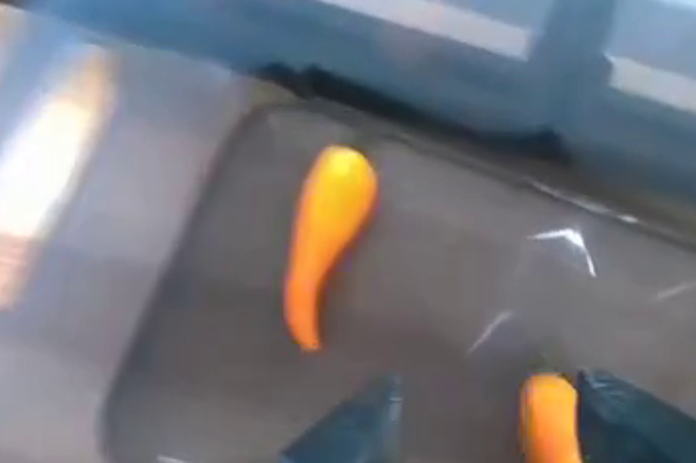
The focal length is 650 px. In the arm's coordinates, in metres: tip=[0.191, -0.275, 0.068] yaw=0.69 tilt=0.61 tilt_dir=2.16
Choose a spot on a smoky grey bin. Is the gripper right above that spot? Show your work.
Smoky grey bin: at (449, 325)
Going straight down, the gripper lands at: (458, 418)
Error right in the picture ≈ -0.003 m
Error up in the picture ≈ 0.026 m
Picture right, in the arm's axes = (cos(yaw), sin(yaw)) = (cos(0.69), sin(0.69)) = (0.771, 0.637)
Picture up, in the arm's axes = (-sin(yaw), cos(yaw)) = (-0.637, 0.771)
Move = error right × picture right + error up × picture up = -0.003 × (0.771, 0.637) + 0.026 × (-0.637, 0.771) = (-0.019, 0.018) m
Goal = tip + move = (0.191, -0.275) + (-0.019, 0.018) = (0.172, -0.257) m
Distance to move = √((-0.019)² + 0.018²) = 0.026 m
Lined up (within 0.02 m)? 0.026 ≥ 0.02, so no
